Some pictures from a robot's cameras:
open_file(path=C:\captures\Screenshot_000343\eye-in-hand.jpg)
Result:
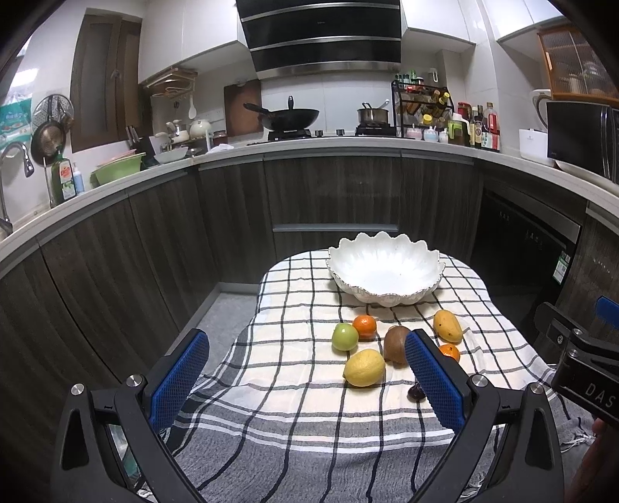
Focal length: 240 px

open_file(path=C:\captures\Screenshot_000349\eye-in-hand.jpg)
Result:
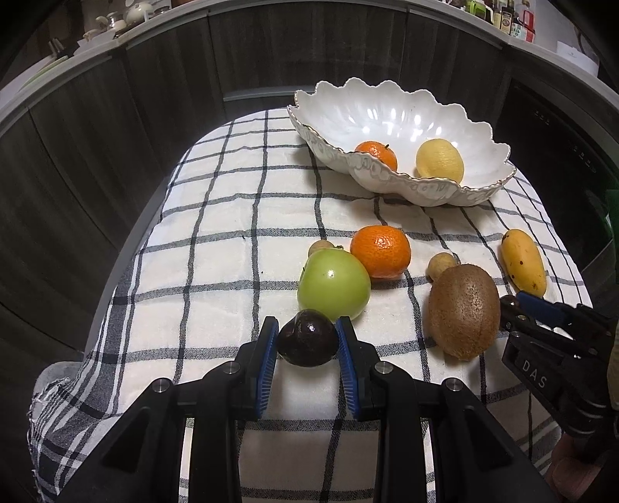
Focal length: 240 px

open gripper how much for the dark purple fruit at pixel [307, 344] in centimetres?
2.8
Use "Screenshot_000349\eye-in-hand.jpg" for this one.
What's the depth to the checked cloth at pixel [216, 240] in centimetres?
20.5
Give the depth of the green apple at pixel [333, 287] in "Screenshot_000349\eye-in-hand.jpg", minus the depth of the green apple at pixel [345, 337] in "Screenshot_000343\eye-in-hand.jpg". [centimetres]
-24.5
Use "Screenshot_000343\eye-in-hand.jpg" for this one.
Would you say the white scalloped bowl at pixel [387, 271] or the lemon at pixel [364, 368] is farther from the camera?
white scalloped bowl
